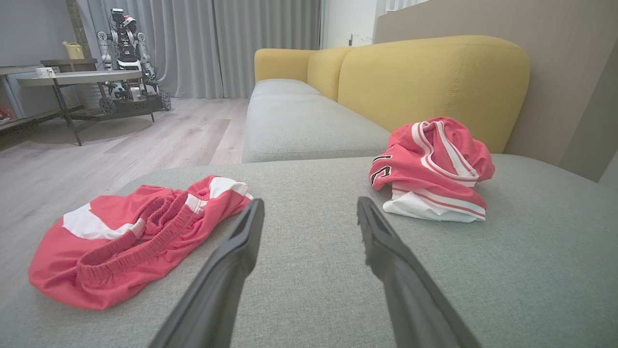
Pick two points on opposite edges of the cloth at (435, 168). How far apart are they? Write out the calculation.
Real size ≈ 17.5 cm
Edge pixels: (376, 157), (489, 178)
Size in pixels = √((489 - 376)² + (178 - 157)²) = 115 px
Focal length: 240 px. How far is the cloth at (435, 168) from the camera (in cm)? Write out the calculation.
Distance from the camera = focal length × real size / size in pixels = 240 × 17.5 / 115 = 36.5 cm
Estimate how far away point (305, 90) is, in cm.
189.4
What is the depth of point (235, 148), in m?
1.64
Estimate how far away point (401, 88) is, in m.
0.90
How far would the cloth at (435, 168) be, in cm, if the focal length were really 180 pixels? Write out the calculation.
Distance from the camera = focal length × real size / size in pixels = 180 × 17.5 / 115 = 27.4 cm
